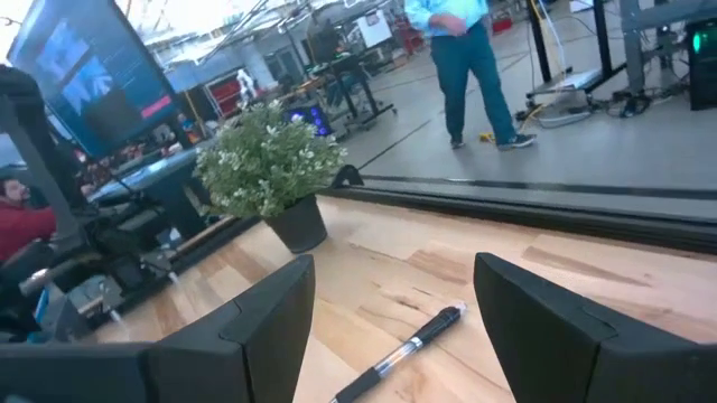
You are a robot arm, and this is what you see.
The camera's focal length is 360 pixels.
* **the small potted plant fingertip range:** 39.1 cm.
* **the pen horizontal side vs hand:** Right.
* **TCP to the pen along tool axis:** 15.9 cm.
